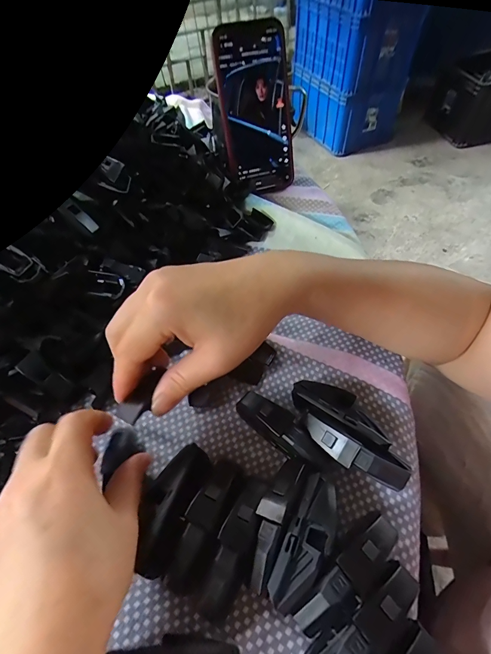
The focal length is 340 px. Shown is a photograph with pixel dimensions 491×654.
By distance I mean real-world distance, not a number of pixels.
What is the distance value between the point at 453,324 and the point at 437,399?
139 mm

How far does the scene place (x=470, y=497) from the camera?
361mm

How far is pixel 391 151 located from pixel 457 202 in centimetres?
62.0

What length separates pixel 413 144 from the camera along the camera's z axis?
2.154 metres

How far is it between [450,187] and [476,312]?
6.130 feet

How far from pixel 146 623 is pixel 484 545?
35.9 cm

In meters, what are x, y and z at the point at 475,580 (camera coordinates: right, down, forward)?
(0.240, 0.266, 0.356)

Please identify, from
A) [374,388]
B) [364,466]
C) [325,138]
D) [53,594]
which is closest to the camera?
[53,594]

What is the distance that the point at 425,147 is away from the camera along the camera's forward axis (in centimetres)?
208.6

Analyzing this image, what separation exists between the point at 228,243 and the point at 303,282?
6.80 inches

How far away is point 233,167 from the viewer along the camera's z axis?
1.324ft

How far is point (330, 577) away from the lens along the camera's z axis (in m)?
0.177

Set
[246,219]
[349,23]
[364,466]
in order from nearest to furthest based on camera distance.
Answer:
[364,466] → [246,219] → [349,23]

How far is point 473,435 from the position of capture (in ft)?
1.115

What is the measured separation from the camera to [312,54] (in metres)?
2.066

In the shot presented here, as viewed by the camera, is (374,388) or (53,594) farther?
(374,388)

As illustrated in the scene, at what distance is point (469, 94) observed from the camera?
2.060 m

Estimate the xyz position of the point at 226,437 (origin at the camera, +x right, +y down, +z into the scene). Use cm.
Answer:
(-1.4, 7.9, 24.3)

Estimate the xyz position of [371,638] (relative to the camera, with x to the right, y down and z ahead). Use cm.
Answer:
(6.0, 14.9, 16.3)

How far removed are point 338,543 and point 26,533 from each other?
0.164m

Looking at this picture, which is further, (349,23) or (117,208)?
(349,23)

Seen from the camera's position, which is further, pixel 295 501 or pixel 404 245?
pixel 404 245

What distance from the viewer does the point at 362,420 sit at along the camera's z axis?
229 mm
